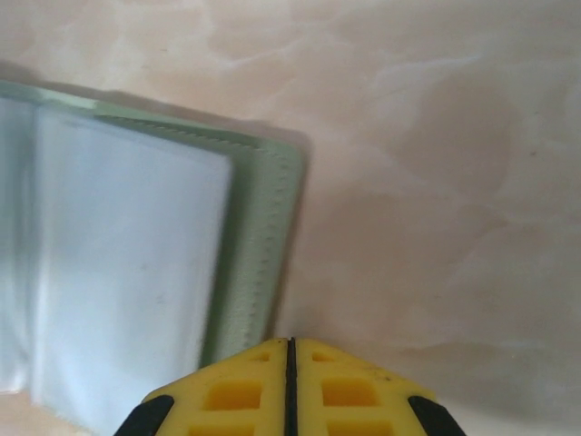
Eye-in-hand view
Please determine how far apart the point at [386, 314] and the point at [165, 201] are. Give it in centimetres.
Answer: About 6.0 cm.
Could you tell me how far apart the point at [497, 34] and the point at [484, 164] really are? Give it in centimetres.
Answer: About 2.6 cm.
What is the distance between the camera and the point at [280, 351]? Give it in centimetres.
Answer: About 8.1 cm.
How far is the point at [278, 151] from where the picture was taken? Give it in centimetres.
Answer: About 8.7 cm.
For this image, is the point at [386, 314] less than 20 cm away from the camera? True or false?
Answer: True.
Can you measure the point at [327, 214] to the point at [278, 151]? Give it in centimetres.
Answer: About 1.9 cm.
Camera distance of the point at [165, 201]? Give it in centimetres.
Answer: About 8.6 cm.
